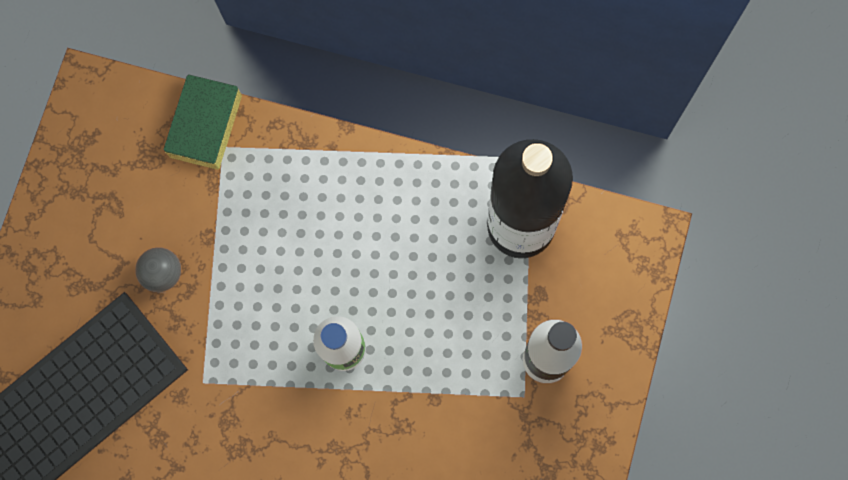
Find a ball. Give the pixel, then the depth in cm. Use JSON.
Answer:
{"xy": [158, 269], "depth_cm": 145.3}

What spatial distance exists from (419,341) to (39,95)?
1.153m

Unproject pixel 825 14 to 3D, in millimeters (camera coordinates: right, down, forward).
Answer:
(774, -434, 2258)

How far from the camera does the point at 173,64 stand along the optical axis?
227.3cm

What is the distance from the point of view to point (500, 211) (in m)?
1.316

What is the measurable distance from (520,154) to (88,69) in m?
0.657

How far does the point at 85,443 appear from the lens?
4.763 ft

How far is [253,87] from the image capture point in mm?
2259

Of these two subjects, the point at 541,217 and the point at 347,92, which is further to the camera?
the point at 347,92

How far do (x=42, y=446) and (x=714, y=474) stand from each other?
1185 mm

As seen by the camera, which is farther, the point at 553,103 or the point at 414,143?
the point at 553,103

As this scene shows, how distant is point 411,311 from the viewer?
58.62 inches

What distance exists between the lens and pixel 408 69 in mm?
2241

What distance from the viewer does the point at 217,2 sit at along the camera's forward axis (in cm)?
218.0

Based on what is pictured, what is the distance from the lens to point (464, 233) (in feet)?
4.948

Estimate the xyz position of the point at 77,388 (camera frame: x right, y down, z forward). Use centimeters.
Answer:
(-43.3, 18.5, 146.3)

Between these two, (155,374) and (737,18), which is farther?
(737,18)

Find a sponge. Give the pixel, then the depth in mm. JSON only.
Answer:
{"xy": [203, 121], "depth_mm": 1515}

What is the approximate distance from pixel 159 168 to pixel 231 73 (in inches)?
30.03
